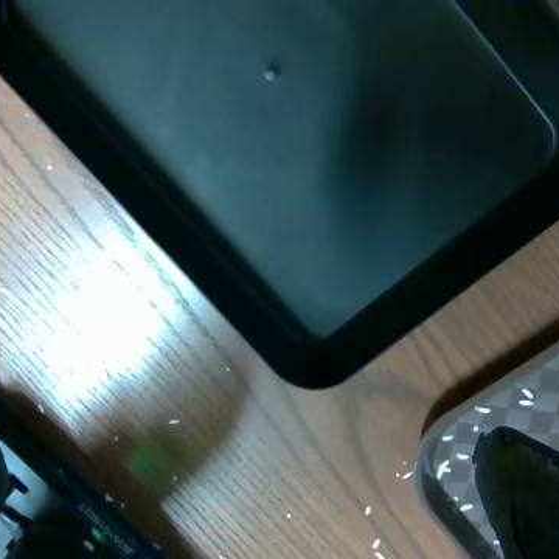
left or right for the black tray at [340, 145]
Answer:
Right.
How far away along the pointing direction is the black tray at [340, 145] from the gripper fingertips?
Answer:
Roughly 18.8 cm.
